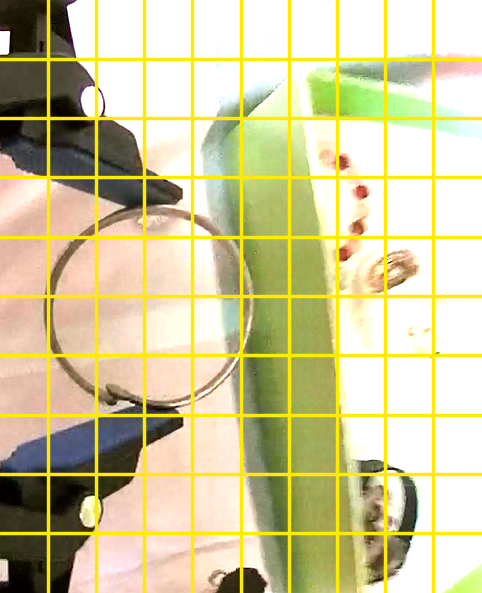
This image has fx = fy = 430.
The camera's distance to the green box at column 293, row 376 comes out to 6.2 inches.
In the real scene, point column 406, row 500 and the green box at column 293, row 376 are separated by 5.0 inches, point to point.
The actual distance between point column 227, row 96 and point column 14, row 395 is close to 6.3 inches.
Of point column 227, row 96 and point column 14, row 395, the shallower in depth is point column 14, row 395.
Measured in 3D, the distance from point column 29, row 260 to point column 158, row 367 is 2.8 inches.
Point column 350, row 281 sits 8.6 inches from the camera.
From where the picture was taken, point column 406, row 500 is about 8.4 inches away.
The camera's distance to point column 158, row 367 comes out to 7.1 inches.
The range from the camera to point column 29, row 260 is 6.3 inches.
